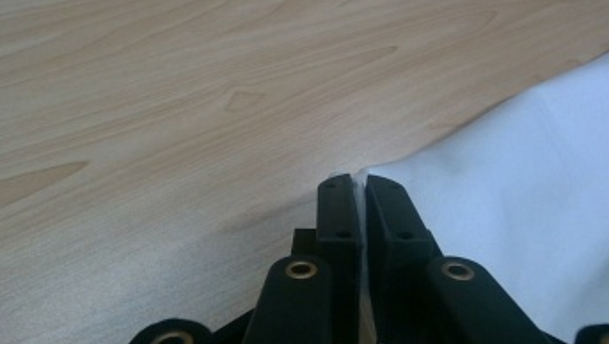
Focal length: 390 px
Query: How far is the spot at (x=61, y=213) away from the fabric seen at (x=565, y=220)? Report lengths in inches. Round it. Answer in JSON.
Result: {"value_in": 9}
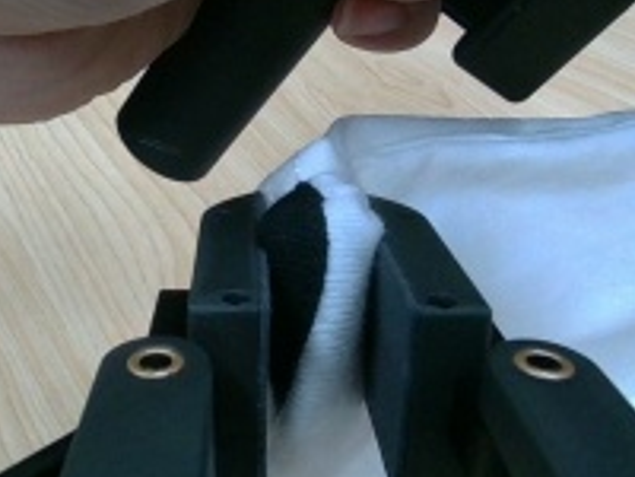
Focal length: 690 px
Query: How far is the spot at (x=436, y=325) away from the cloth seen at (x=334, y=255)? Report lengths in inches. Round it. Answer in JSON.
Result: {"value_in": 1}
